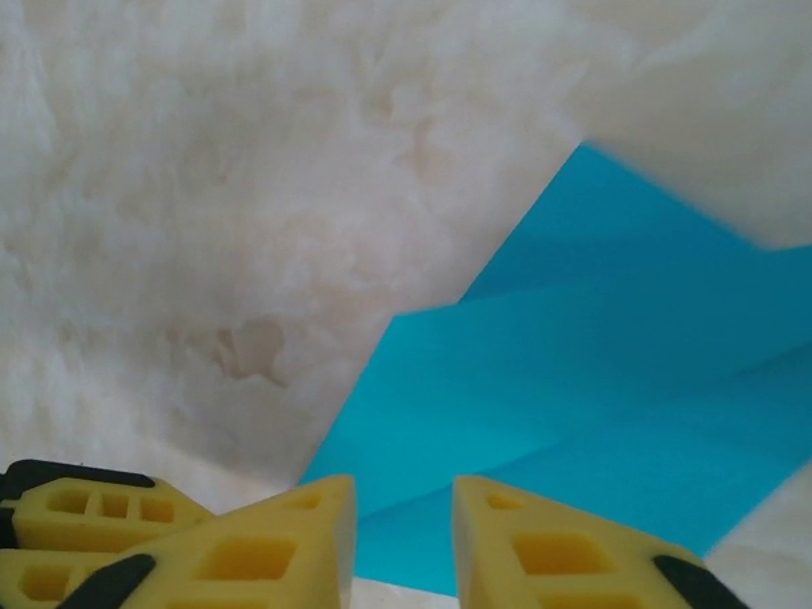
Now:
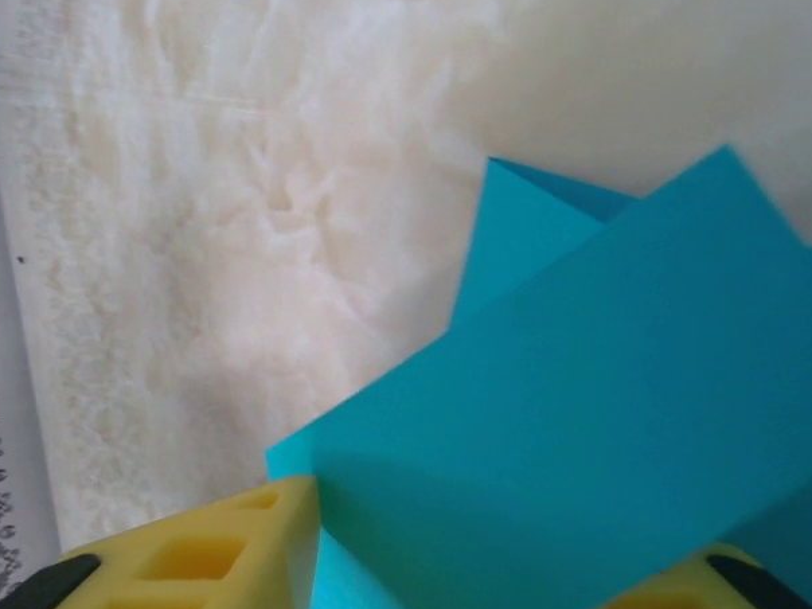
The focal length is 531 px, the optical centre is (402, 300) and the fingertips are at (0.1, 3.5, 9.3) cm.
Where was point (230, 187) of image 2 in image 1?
[323, 71]
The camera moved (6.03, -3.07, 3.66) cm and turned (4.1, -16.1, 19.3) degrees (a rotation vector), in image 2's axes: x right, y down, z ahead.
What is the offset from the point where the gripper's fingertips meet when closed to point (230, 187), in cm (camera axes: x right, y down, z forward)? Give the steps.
Match in image 1: (323, 71)
Lens distortion: small
Corrected for the turn = (323, 71) rotated by (-4.1, 16.1, -19.3) degrees = (408, 131)
Shift in x = 408 - 230 = 178 px
Pixels from centre = 408 - 402 = 6 px
Depth = (focal length · move right - pixels from centre · move ahead) / shift = (531 · 6.03 - 6 · 3.66) / 178 = (3201.93 - 21.96) / 178 = 3179.97 / 178 = 17.9 cm
Right of the camera = (x - centre x) · depth / focal length = (230 - 402) · 17.9 / 531 = -5.8 cm
Down from the camera = (y - centre y) · depth / focal length = (187 - 300) · 17.9 / 531 = -3.8 cm
Offset = (right, down, depth) - fingertips = (-5.8, -3.8, 17.9) - (0.1, 3.5, 9.3) = (-5.9, -7.3, 8.6) cm
Between the fingers? no
